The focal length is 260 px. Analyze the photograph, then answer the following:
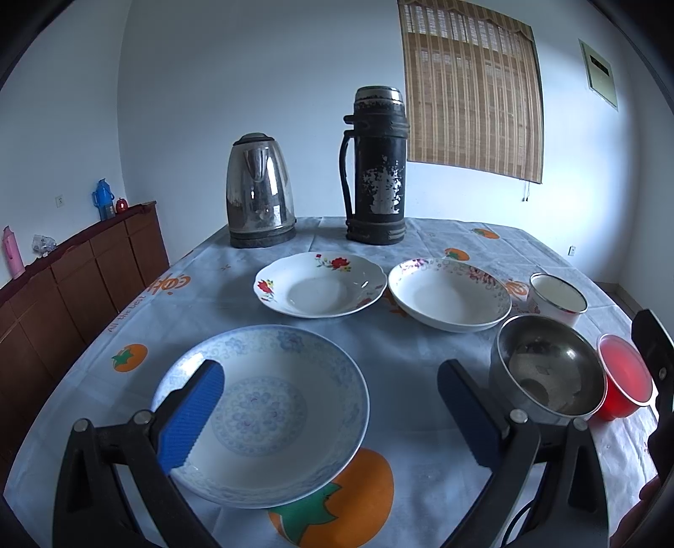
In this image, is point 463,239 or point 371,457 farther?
point 463,239

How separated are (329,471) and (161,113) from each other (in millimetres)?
2543

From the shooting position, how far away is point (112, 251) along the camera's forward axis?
1.457 metres

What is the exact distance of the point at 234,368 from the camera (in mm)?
231

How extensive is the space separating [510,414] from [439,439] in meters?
0.136

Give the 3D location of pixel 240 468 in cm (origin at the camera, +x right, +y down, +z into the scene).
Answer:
(-6.5, 13.1, 14.6)

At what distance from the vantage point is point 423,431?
0.178m

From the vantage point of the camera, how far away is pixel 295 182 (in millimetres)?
1734

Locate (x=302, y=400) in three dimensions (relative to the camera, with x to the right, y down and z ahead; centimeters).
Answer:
(-2.3, 9.6, 20.5)

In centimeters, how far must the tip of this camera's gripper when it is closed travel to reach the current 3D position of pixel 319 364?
9.6

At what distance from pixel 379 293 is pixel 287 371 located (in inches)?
5.68

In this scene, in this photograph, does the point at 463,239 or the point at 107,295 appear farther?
the point at 107,295

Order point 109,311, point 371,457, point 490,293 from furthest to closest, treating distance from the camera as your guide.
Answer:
point 109,311 → point 490,293 → point 371,457

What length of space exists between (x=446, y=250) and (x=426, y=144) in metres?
1.446

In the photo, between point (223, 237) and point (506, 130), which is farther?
point (506, 130)

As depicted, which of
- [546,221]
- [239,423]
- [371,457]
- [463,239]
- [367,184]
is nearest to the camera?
[371,457]

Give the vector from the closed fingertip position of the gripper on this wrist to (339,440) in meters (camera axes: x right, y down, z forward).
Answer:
(0.007, 0.072, 0.029)

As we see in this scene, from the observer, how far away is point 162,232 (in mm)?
2065

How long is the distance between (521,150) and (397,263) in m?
1.941

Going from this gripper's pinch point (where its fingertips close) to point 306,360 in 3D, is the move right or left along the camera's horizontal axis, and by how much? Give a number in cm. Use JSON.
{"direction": "left", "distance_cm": 2.1}

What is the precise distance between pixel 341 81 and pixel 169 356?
184.3 cm

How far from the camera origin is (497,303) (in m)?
0.302

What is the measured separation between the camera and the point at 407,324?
0.982 feet

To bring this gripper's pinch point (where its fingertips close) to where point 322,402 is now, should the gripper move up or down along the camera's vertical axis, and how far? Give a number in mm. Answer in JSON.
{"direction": "down", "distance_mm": 59}

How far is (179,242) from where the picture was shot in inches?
82.74

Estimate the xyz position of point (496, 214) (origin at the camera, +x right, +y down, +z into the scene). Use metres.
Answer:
(1.312, -0.578, 1.653)

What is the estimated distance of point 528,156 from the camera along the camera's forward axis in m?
1.370
